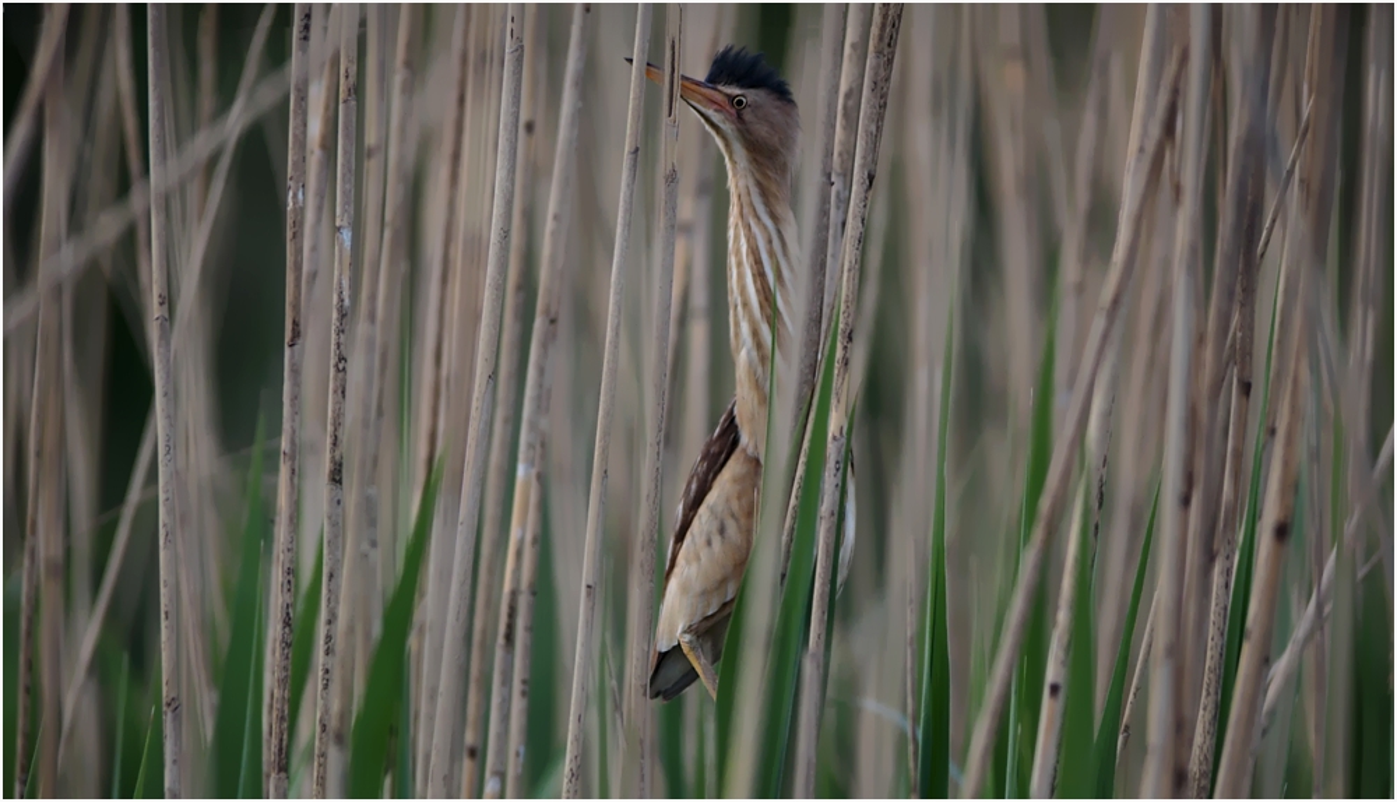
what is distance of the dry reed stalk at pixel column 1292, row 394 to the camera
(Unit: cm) 61.9
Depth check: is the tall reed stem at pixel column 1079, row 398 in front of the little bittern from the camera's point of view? Yes
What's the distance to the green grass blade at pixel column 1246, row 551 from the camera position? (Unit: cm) 63.3
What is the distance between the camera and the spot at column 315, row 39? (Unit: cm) 67.8
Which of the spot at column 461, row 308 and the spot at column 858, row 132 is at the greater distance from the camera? spot at column 461, row 308
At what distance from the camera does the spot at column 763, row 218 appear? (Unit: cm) 76.1
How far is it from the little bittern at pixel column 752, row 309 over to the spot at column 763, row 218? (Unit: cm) 5.4
